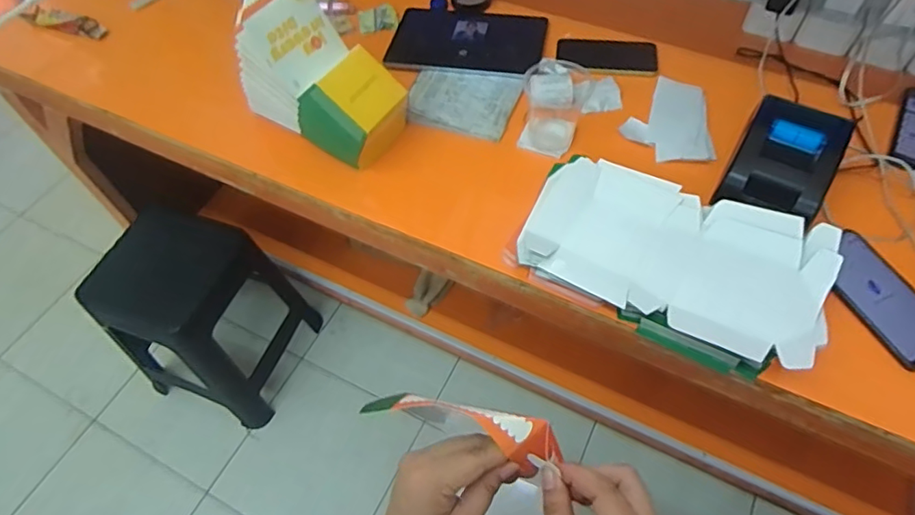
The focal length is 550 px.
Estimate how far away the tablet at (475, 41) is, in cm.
90.8
